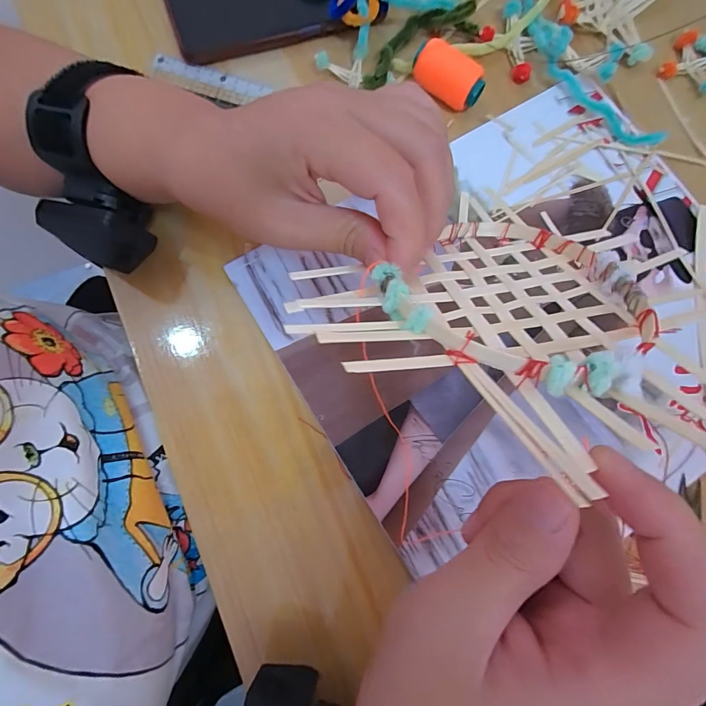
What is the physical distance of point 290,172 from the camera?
0.487 ft

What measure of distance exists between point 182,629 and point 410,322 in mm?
214

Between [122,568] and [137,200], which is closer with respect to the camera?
[122,568]

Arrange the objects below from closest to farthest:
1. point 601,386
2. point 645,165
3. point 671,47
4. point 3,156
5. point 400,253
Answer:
point 601,386
point 400,253
point 3,156
point 645,165
point 671,47

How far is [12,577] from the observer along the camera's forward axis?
5.78 inches

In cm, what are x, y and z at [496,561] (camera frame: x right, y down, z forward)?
(4.4, 6.4, 11.6)

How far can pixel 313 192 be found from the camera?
0.530 feet

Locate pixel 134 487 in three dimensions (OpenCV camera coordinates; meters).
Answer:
(-0.121, 0.075, 0.209)

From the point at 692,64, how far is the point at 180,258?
440mm

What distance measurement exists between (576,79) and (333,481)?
35.5 centimetres

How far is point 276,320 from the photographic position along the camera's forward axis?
251 mm

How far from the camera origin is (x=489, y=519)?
12.0 cm

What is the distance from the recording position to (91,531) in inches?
6.91

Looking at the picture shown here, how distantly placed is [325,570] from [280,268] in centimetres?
19.7

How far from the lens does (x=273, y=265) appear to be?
256 mm

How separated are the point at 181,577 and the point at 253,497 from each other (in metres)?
0.057

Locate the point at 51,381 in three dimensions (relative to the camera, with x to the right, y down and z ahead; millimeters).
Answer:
(-154, 15, 192)

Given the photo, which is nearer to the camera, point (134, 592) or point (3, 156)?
point (134, 592)

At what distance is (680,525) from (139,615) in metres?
0.219

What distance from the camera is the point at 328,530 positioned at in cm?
23.6

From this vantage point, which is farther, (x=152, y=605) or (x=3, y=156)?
(x=3, y=156)

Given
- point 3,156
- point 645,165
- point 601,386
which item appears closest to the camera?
point 601,386

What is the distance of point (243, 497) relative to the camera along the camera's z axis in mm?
238
